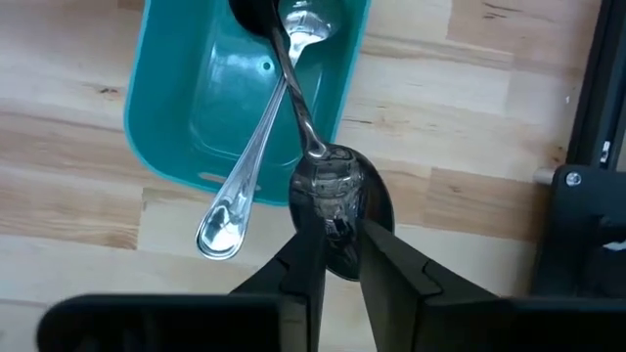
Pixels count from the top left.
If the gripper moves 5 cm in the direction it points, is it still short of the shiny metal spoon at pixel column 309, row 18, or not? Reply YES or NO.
YES.
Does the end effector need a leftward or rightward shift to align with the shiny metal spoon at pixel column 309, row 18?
left
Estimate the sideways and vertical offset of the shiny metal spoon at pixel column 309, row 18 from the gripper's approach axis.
Left by 1.3 cm / up by 7.7 cm.
